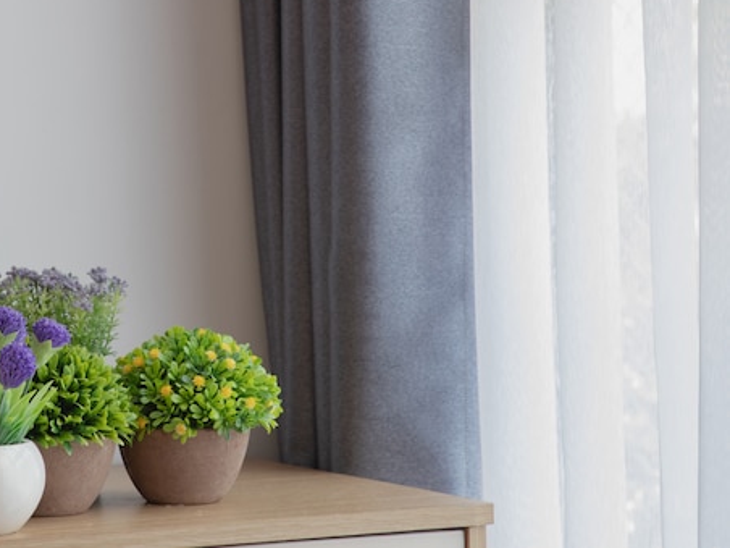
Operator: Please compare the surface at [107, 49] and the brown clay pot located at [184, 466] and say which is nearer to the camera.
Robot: The brown clay pot located at [184, 466] is closest.
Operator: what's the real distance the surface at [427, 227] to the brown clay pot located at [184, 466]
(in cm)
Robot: approx 37cm
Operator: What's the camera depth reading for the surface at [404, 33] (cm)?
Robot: Its depth is about 201cm.
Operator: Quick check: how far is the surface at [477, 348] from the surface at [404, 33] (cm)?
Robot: Best guess: 30cm.
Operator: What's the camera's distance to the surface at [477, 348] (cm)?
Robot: 200cm from the camera.
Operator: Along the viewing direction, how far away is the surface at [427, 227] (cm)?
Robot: That's 201cm.
